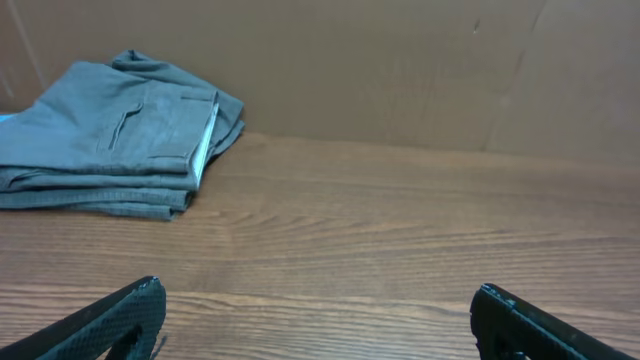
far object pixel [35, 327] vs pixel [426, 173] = Pixel [426, 173].
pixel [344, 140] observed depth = 24.4 inches.
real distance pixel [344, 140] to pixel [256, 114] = 6.7 inches.
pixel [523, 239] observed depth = 16.2 inches.
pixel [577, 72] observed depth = 22.3 inches.
